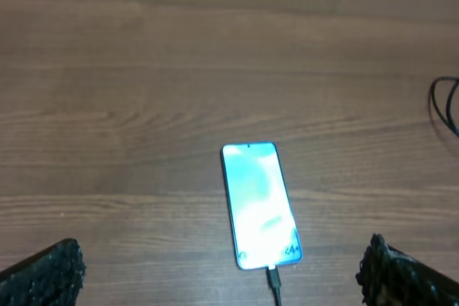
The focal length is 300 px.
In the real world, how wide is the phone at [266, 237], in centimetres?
7.4 cm
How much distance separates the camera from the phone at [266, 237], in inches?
13.4 in
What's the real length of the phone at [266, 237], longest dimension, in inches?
6.2 in
